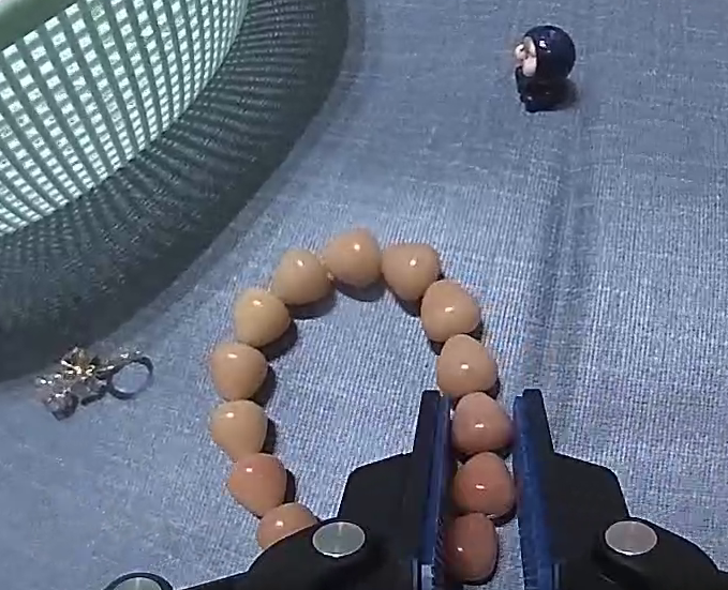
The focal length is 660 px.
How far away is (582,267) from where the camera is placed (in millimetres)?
123

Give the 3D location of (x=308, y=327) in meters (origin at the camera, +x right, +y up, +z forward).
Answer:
(-0.011, -0.006, 0.129)

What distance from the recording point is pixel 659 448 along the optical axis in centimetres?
10.2

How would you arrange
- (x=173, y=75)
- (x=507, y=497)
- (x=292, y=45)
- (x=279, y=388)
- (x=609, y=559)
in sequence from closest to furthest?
1. (x=609, y=559)
2. (x=507, y=497)
3. (x=279, y=388)
4. (x=173, y=75)
5. (x=292, y=45)

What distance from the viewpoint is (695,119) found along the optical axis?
0.137m

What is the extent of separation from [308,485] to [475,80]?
0.103m

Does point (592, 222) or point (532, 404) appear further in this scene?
point (592, 222)

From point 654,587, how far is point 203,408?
0.285 feet

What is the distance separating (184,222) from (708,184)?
118 mm

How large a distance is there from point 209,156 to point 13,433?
3.16 inches

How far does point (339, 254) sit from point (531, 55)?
65mm

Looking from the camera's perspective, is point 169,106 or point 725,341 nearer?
point 725,341

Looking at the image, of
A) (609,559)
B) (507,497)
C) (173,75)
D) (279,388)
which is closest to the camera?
(609,559)

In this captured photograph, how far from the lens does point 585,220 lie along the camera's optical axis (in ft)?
0.422

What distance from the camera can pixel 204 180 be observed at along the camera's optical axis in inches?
6.02

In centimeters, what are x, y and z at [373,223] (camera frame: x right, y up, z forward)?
(0.2, 1.5, 13.7)

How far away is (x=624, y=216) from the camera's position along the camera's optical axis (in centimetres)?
12.8

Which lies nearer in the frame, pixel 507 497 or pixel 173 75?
pixel 507 497

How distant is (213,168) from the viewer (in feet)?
0.505

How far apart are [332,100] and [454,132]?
0.033 meters

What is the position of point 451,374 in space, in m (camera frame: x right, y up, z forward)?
(0.015, -0.014, 0.114)

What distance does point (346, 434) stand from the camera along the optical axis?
0.117m

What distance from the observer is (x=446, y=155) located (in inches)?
5.65
